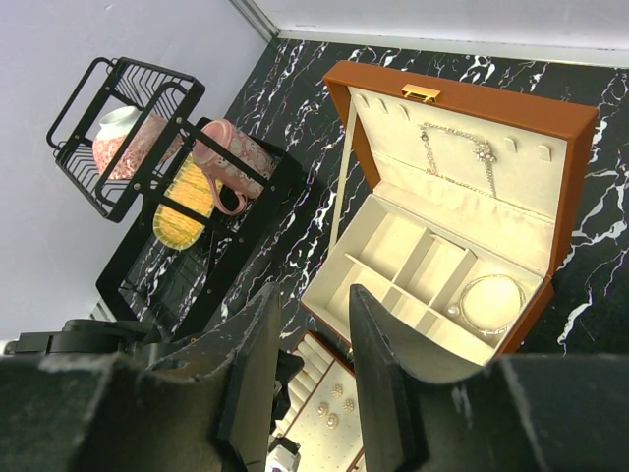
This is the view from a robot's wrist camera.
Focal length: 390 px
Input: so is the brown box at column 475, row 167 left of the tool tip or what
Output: no
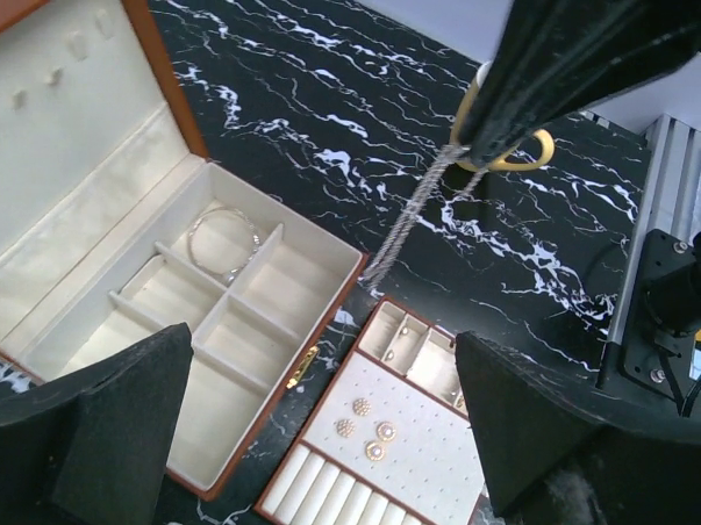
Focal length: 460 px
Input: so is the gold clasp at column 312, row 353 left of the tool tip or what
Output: yes
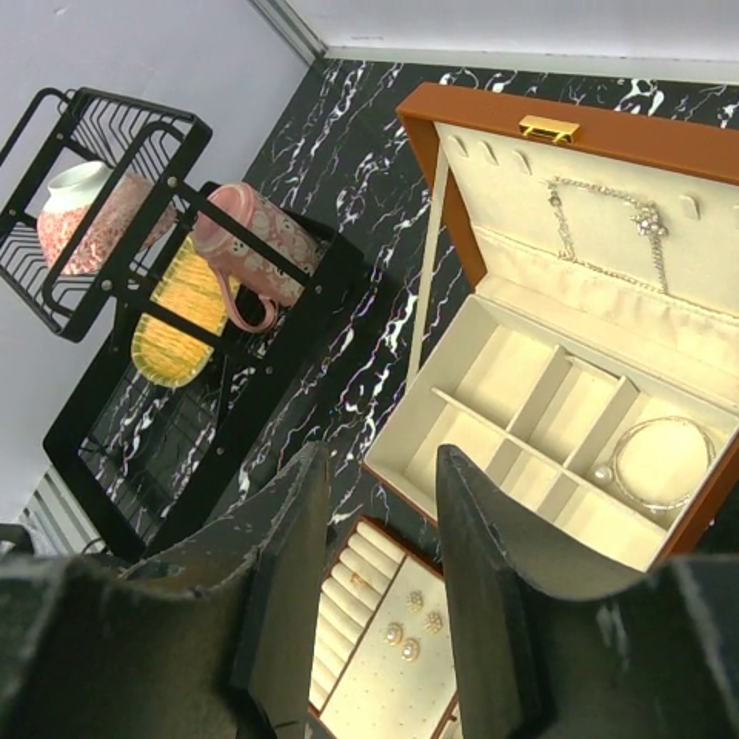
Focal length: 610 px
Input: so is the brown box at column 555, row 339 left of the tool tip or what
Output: no
